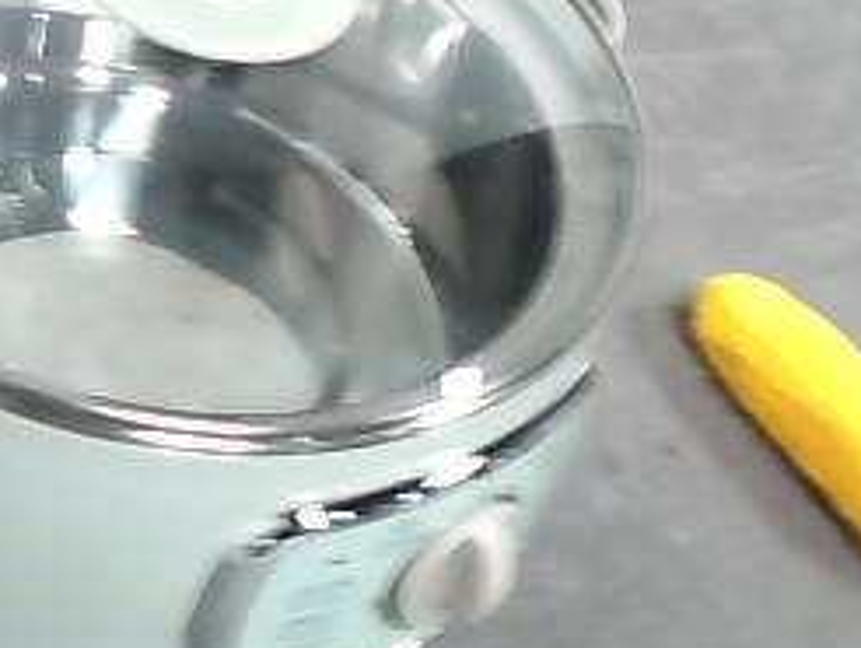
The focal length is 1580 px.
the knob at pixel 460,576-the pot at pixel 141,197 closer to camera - The knob
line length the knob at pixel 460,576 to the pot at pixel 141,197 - 0.19 meters
